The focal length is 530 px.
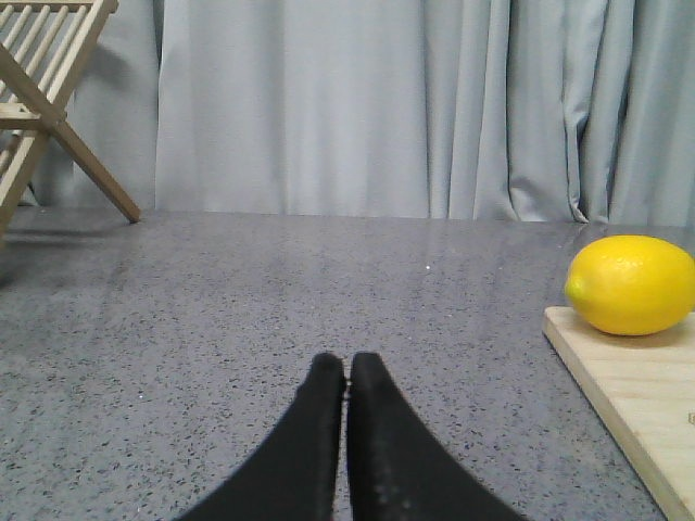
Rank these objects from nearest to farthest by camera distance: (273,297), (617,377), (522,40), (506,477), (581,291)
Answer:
(506,477)
(617,377)
(581,291)
(273,297)
(522,40)

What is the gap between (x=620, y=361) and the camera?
32.0 cm

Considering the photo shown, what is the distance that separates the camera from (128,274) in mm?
497

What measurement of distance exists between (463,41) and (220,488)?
652mm

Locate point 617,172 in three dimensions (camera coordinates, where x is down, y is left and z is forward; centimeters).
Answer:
(-8.4, -34.2, 68.6)

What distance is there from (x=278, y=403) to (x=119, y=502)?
3.72 inches

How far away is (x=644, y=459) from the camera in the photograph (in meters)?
0.246

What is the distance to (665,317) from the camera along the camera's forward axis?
32.5 cm

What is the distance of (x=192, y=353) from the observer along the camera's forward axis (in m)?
0.356

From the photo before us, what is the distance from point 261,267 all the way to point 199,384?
0.206 meters

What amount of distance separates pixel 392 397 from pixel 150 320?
349 millimetres

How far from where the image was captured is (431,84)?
0.685 meters

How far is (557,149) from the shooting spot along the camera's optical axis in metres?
0.668

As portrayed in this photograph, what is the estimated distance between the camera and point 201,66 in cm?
66.5

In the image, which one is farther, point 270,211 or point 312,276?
point 270,211

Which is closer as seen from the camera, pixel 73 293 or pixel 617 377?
pixel 617 377

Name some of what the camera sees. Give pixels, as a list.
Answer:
- wooden rack (49, 81)

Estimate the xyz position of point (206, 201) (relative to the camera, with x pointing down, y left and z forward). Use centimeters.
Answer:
(-5.0, 19.0, 72.0)
